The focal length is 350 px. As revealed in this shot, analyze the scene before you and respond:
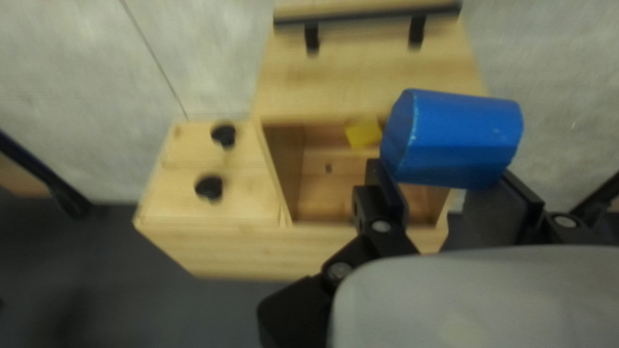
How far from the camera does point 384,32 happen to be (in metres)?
0.272

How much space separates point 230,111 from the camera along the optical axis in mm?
456

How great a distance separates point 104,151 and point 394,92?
0.523 metres

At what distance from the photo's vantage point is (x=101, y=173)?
64.8 cm

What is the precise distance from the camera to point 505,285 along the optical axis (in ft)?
0.241

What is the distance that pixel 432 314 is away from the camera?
0.068m

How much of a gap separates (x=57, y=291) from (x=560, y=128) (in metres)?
0.891

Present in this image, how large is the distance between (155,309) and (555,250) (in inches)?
27.75

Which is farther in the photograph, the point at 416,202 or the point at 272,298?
the point at 416,202

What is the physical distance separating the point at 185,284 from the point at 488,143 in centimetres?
66.5

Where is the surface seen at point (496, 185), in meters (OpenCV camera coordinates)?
(0.074, 0.003, 0.136)

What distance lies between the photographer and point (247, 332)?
2.031ft

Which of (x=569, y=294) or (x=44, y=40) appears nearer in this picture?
(x=569, y=294)

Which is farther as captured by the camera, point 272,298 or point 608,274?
point 272,298

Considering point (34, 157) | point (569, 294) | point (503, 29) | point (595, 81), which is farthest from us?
point (34, 157)

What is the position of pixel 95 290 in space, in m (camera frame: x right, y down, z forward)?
(-0.418, 0.224, 0.683)

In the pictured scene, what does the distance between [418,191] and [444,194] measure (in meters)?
0.079

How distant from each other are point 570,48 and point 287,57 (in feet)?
0.923

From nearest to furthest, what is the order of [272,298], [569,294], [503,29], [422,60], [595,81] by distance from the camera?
[569,294]
[272,298]
[422,60]
[503,29]
[595,81]

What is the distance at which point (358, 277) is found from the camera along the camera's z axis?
7.8 centimetres

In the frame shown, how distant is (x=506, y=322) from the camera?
6.6 cm

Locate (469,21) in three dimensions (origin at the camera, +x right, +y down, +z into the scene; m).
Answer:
(0.150, -0.143, 0.320)

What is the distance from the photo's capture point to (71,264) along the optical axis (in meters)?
0.712
